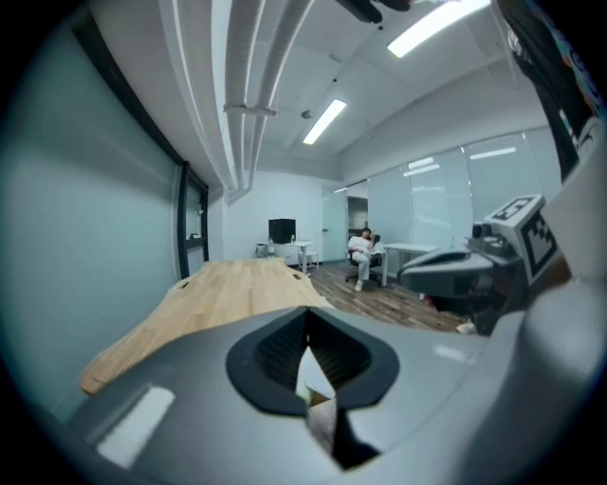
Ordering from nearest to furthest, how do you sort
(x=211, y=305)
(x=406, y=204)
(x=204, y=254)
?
(x=211, y=305)
(x=204, y=254)
(x=406, y=204)

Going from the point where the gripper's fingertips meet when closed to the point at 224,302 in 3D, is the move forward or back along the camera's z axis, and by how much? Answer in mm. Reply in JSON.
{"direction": "forward", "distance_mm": 419}

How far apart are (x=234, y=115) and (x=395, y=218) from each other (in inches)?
128.41

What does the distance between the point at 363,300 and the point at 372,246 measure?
1175 mm

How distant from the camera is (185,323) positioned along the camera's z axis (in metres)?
0.350

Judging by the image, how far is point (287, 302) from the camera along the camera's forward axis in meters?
0.563

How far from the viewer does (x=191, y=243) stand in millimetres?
1527

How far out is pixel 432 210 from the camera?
2.038 meters

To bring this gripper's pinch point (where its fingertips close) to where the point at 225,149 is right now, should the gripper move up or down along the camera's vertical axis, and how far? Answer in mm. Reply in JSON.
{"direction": "up", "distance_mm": 1102}

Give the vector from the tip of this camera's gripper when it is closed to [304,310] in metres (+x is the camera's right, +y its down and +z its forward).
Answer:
(-0.008, 0.002, -0.009)

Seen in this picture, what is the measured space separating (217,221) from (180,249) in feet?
3.594

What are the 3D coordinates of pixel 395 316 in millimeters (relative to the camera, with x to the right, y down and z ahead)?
(1112, 980, 1446)

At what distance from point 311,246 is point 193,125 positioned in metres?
3.547

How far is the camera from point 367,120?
2.593 meters

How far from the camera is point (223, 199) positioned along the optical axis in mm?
2241

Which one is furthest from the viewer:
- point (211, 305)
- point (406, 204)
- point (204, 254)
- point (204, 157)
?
point (406, 204)

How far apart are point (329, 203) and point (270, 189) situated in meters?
1.765

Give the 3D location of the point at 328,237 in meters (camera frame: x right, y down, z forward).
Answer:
(0.685, -0.005, 4.160)

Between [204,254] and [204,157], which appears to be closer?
[204,157]

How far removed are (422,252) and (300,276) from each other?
1950mm

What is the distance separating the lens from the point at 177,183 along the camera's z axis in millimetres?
1143

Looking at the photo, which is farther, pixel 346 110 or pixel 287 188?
pixel 287 188

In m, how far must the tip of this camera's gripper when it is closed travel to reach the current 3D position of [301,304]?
0.493

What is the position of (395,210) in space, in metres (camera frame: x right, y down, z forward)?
(1.985, -0.587, 2.797)

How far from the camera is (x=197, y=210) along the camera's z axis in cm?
189.7

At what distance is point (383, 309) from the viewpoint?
5.453ft

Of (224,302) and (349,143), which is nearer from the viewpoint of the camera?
(224,302)
